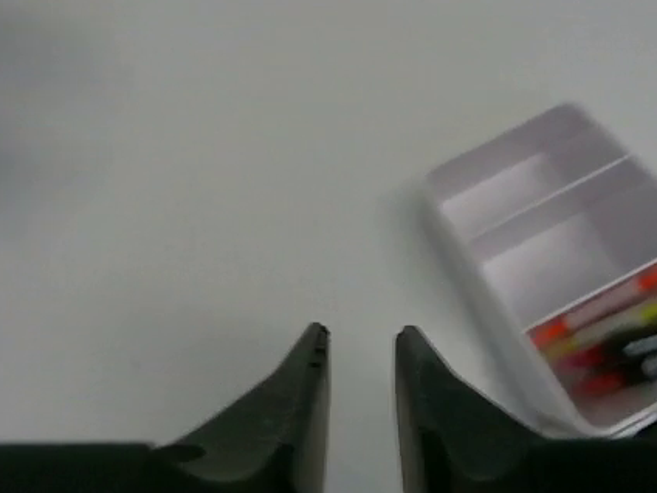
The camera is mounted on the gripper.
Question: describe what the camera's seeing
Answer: A blurry view past two dark gripper fingers of a pale surface, with a white divided tray on the right holding some markers or pens.

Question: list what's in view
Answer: Two dark gripper fingers, a white compartment tray, a few colorful pens or markers, and a pale surface.

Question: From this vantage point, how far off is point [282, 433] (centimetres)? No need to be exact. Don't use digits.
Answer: eight centimetres

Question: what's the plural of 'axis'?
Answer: It's 'axes', spelled the same as the plural of 'axe'.

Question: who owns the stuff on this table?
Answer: Can't tell from the photo.

